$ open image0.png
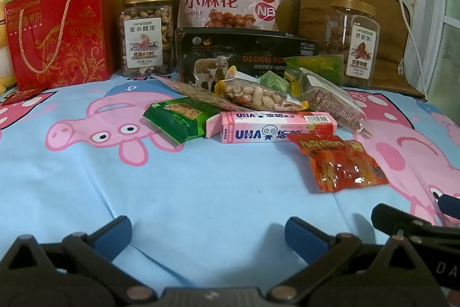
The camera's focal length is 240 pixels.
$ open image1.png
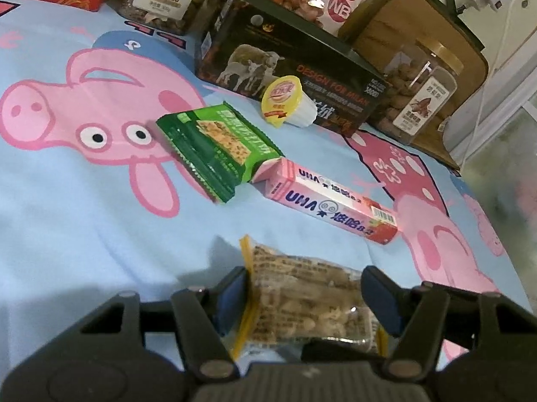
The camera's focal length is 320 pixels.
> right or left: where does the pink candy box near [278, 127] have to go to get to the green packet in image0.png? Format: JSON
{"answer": "left"}
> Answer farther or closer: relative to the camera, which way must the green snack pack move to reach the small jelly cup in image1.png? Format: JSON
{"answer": "farther"}
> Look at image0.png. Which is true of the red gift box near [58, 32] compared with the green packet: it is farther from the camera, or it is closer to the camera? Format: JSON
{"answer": "farther"}
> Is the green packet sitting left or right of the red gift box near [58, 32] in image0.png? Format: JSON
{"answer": "right"}
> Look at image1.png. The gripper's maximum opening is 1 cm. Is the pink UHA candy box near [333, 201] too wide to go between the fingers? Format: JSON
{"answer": true}
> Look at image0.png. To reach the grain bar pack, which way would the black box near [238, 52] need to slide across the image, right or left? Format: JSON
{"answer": "right"}
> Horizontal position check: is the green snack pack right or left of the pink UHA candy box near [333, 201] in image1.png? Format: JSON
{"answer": "left"}
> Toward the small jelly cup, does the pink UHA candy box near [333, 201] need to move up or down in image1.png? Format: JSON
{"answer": "up"}
